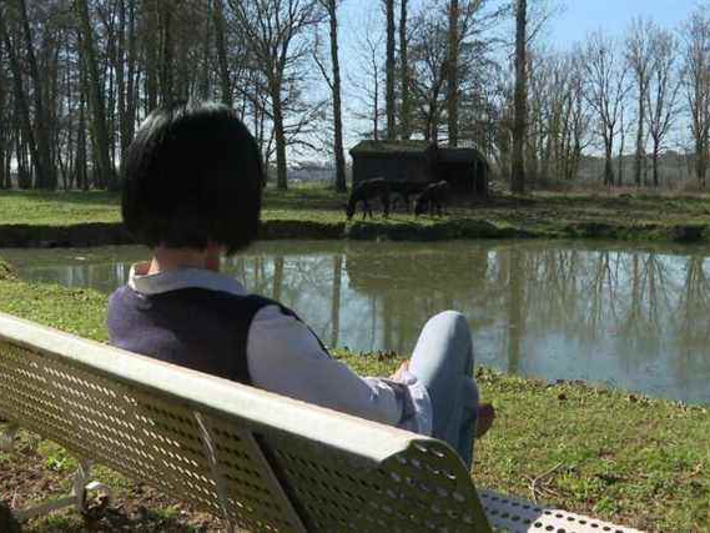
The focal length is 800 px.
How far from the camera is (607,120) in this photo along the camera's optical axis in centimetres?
5367

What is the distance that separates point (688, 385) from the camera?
6.57 m

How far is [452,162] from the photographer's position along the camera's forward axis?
27.3 metres

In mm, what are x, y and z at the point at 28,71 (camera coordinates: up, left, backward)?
(8847, 14856, -36411)

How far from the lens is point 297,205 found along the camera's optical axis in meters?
24.0

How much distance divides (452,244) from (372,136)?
67.7ft

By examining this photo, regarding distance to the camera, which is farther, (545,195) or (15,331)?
(545,195)

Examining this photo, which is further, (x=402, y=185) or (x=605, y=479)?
(x=402, y=185)

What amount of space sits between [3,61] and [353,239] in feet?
84.3

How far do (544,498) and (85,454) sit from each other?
1.82m

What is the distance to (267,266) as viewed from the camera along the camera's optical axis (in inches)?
571

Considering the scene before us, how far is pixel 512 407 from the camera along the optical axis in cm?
466

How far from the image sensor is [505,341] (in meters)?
8.38

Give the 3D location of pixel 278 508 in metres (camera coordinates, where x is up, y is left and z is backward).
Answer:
(-0.50, 0.16, -1.64)

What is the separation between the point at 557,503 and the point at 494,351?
469cm

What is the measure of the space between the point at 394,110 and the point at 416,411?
3223 centimetres

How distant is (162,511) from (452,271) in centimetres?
1099

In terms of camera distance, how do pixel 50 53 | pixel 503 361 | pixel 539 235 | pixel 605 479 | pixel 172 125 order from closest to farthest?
pixel 172 125, pixel 605 479, pixel 503 361, pixel 539 235, pixel 50 53

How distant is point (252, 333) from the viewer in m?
1.66

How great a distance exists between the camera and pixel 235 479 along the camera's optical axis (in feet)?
5.63

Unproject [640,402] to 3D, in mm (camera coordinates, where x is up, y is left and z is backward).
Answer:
(-866, -1821, -5070)

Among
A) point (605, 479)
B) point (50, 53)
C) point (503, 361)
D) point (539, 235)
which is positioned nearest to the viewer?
point (605, 479)

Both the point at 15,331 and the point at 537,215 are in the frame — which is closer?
the point at 15,331
